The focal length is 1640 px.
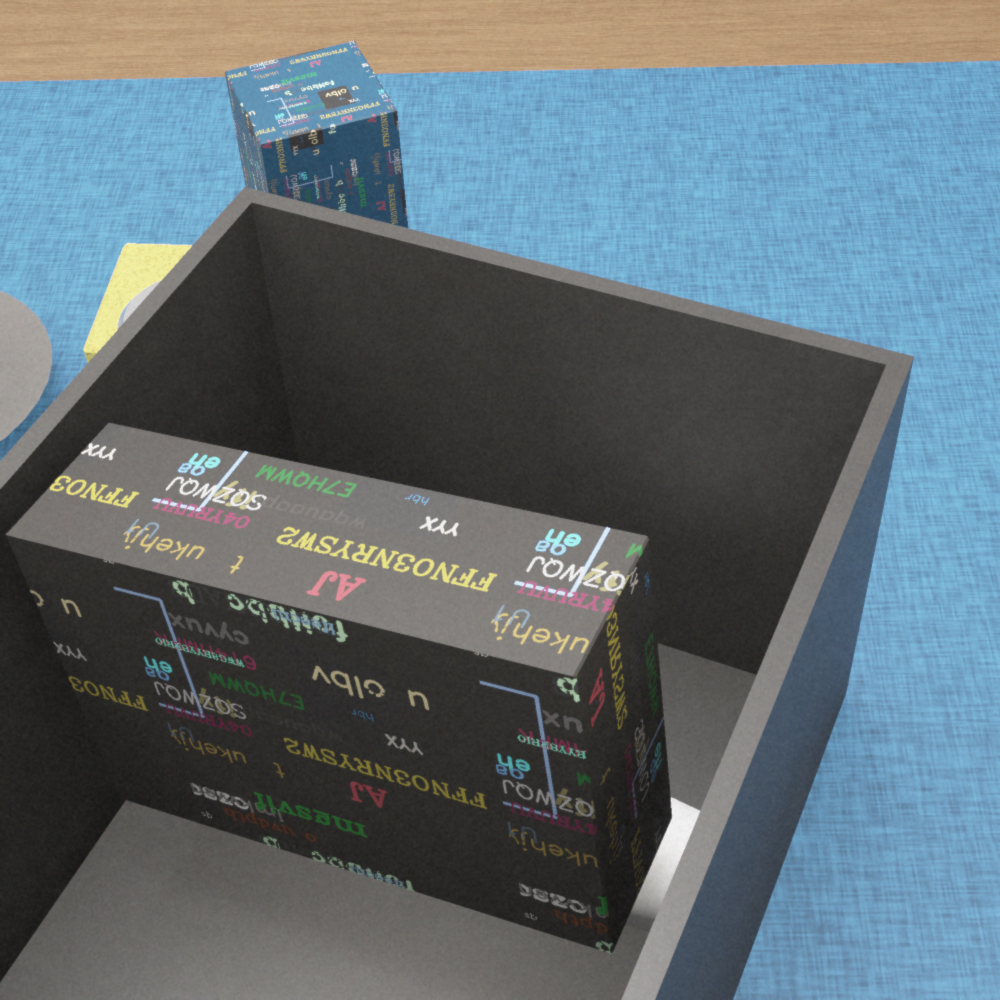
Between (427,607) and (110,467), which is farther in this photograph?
(110,467)

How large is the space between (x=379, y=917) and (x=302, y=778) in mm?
131

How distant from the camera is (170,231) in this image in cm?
106.5

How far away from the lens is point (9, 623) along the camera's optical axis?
0.64 metres

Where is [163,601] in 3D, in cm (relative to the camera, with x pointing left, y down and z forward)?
(11.8, 3.6, 57.8)

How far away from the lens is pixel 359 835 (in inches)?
24.76

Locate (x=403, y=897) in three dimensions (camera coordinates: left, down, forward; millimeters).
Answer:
(43, 176, 728)

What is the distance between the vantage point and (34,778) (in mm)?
686

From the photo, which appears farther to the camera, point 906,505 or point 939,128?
point 939,128

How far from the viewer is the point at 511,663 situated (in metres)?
0.52

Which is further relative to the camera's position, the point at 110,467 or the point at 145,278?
the point at 145,278

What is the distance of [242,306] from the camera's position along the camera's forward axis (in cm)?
73.8

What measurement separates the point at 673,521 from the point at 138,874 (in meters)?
0.29

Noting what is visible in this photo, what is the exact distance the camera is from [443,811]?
0.59 m

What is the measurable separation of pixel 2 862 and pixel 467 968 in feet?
0.66

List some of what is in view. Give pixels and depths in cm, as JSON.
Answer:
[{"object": "box", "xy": [364, 672], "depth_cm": 55.4}]

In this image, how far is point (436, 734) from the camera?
561 mm

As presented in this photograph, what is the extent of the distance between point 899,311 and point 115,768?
552mm
